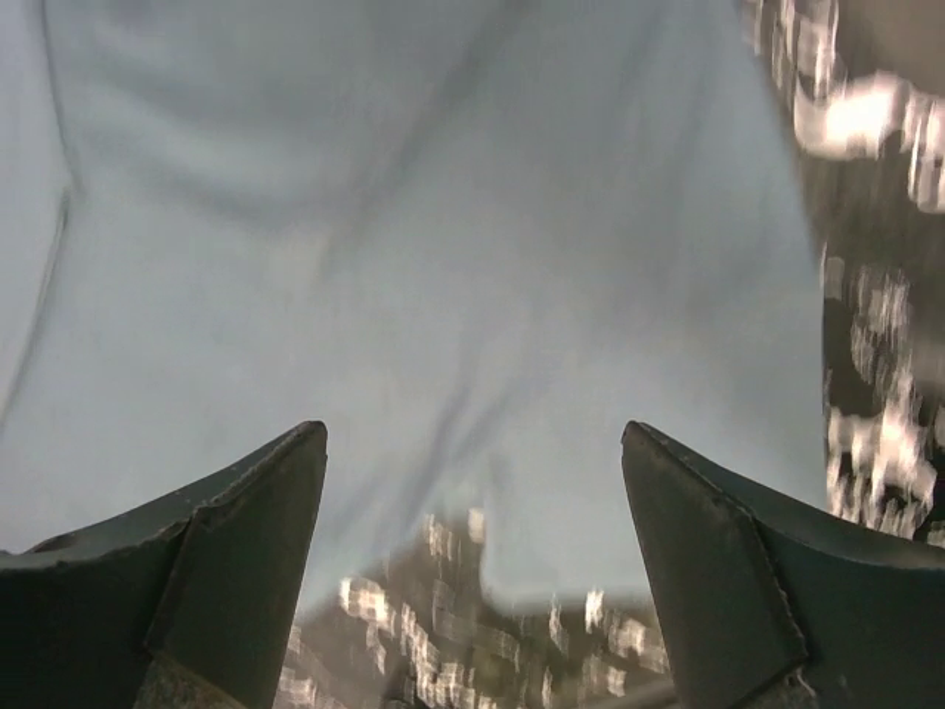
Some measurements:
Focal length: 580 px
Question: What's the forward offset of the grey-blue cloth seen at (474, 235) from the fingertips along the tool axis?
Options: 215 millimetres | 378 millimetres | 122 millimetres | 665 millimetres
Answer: 122 millimetres

